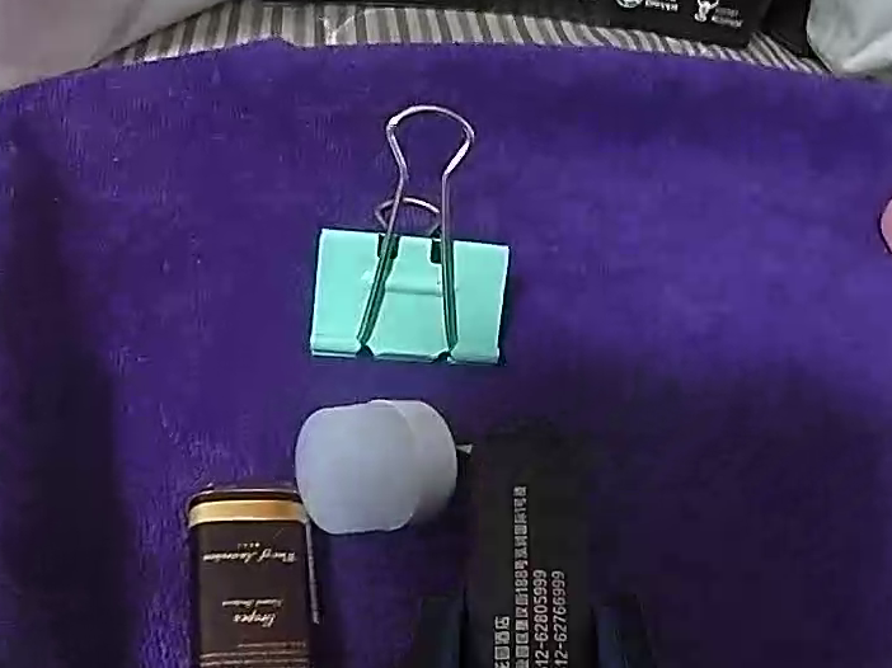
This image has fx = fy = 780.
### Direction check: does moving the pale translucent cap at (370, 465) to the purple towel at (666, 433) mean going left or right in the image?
right

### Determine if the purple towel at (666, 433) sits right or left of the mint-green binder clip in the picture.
right

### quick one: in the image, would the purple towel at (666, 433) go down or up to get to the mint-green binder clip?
up

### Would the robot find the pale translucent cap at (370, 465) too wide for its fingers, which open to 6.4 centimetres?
no

